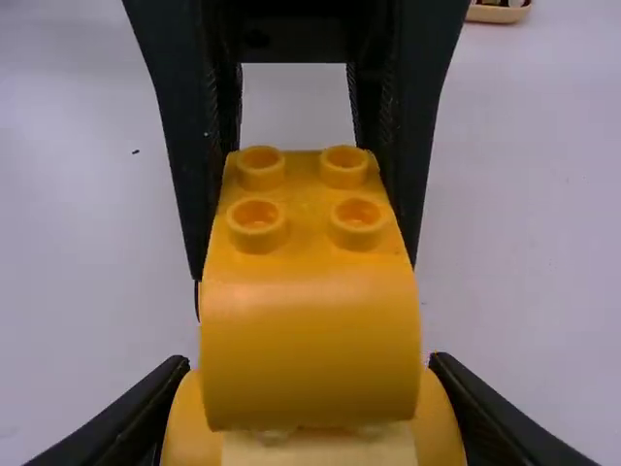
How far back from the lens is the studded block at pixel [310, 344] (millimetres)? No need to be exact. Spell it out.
Sixty-one millimetres
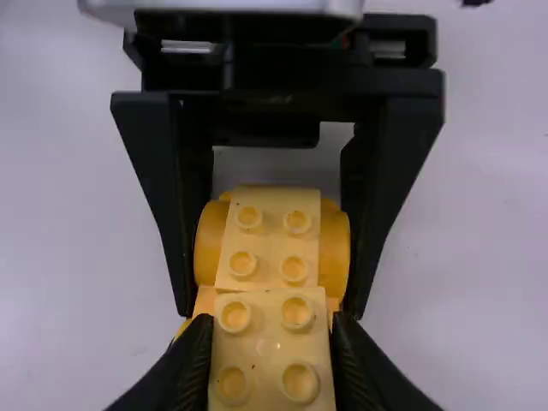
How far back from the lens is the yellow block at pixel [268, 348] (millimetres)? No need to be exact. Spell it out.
Eighty-seven millimetres
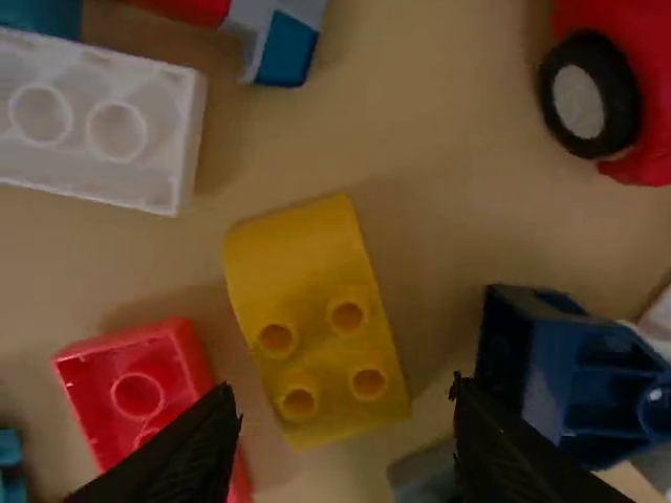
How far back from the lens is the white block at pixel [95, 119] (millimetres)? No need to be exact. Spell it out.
Eighty-nine millimetres
